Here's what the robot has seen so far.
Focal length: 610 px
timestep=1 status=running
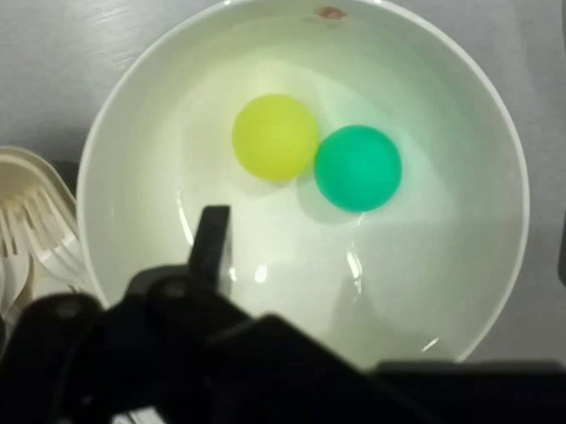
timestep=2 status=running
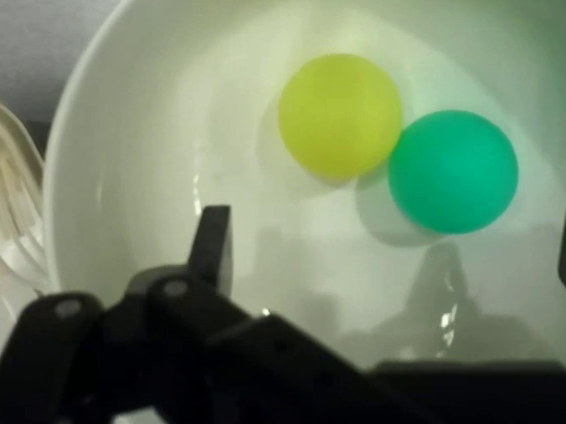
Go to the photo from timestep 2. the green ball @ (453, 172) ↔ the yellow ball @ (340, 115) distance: 38 mm
